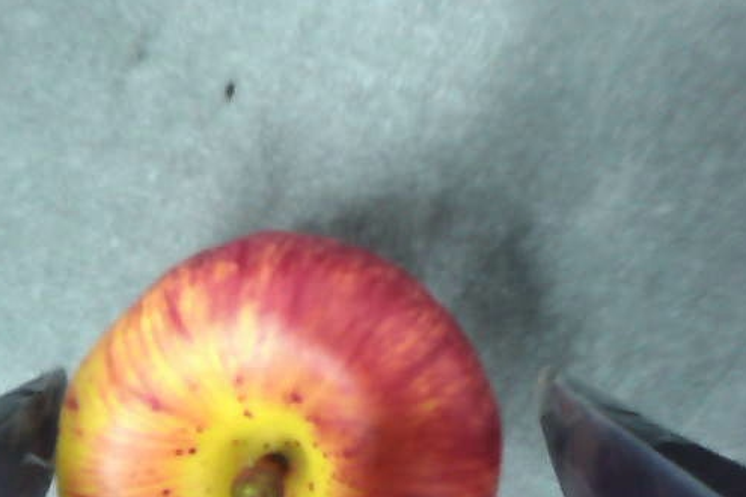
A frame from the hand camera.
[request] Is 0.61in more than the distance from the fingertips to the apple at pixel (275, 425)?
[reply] No.
